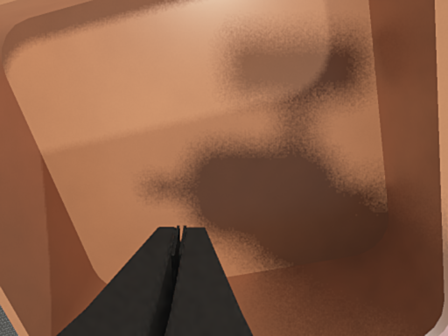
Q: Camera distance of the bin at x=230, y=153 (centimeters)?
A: It's 24.4 centimeters away.
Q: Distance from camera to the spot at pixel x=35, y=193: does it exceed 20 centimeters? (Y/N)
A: Y
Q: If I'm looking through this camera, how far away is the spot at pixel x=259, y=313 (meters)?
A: Looks like 0.242 meters.
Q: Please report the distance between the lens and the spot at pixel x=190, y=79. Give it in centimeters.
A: Roughly 22.7 centimeters.
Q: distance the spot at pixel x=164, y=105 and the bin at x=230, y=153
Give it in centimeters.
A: Somewhere around 5.0 centimeters.
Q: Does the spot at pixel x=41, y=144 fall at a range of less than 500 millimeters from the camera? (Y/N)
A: Y
